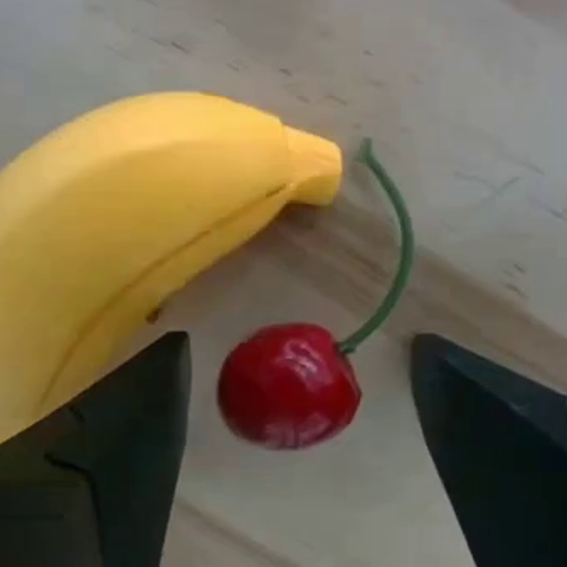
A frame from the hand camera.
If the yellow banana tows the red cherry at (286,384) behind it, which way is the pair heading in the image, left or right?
left
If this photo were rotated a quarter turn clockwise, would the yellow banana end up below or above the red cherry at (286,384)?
above
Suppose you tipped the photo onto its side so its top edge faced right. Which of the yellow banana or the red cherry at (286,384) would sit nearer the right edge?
the yellow banana
